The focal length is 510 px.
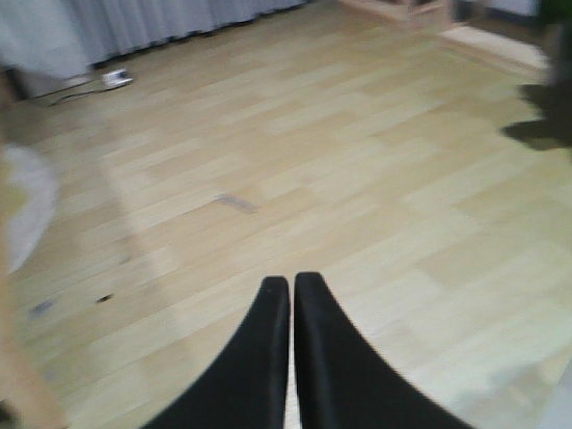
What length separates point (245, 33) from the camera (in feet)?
10.003

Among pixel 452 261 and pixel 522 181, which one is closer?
pixel 452 261

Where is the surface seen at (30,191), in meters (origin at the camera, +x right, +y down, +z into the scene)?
(-0.952, -0.087, 1.940)

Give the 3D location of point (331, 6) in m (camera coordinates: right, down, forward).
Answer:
(0.291, -1.324, 3.222)

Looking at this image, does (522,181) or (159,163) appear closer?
(522,181)

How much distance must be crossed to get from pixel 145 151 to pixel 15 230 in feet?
1.860

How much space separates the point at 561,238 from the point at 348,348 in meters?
1.494

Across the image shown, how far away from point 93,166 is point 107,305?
31.88 inches

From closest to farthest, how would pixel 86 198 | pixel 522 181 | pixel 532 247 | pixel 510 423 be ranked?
pixel 510 423, pixel 532 247, pixel 522 181, pixel 86 198

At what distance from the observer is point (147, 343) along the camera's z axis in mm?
1300

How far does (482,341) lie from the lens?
1181 millimetres

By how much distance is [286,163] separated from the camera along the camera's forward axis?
6.109 feet

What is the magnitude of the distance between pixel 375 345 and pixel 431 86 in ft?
4.432

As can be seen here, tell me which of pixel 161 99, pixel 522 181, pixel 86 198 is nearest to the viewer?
pixel 522 181

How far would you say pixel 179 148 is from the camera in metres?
2.066

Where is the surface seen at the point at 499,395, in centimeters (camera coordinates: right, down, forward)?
(43.3, 36.4, 107.7)

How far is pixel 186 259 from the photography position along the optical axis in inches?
60.31

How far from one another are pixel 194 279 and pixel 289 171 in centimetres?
56.1

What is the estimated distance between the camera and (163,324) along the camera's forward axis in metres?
1.341

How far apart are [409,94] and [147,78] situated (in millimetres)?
1390

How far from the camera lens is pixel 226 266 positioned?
1479 millimetres

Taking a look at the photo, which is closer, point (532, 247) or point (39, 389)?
point (39, 389)

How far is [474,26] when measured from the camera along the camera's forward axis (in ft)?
8.104
